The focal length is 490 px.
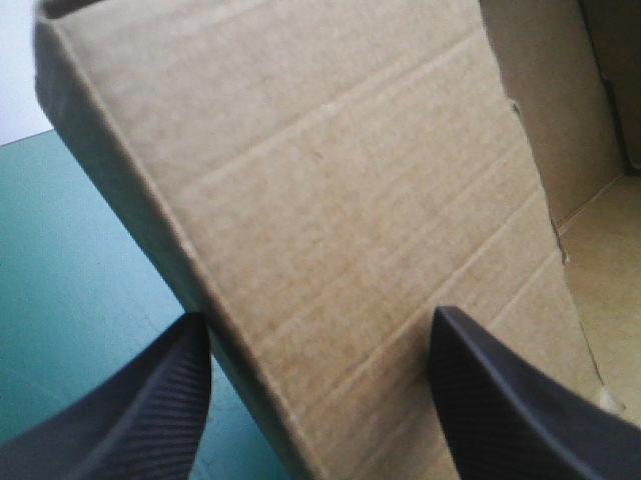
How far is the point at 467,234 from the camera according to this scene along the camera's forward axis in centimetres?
13.9

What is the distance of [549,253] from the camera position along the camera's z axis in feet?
0.538

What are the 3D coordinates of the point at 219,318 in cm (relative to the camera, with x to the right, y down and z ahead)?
(-1.9, 2.1, 9.8)

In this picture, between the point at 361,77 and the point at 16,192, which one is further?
the point at 16,192

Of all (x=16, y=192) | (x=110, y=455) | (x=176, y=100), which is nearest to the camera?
(x=110, y=455)

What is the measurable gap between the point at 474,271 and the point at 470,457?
56mm

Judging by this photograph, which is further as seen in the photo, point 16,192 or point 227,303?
point 16,192

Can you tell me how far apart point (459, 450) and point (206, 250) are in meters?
0.065

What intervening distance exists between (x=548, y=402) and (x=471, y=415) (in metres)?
0.021

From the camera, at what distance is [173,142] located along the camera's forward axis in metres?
0.090

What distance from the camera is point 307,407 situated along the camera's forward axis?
107mm

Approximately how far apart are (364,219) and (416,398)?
48 mm

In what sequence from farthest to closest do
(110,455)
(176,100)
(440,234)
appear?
(440,234), (176,100), (110,455)

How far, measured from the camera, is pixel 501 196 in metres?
0.149

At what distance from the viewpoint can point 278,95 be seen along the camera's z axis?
0.341 feet

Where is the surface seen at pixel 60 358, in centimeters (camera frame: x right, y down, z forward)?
(-20.5, 11.6, 40.1)

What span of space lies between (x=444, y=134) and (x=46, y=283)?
413 mm

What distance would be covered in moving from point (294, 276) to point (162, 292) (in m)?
0.368

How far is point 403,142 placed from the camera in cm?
12.5

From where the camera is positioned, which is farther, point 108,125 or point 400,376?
point 400,376

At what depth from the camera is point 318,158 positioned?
4.31 inches

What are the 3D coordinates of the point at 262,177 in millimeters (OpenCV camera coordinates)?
(-11, -8, 101)

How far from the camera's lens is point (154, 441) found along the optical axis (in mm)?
83
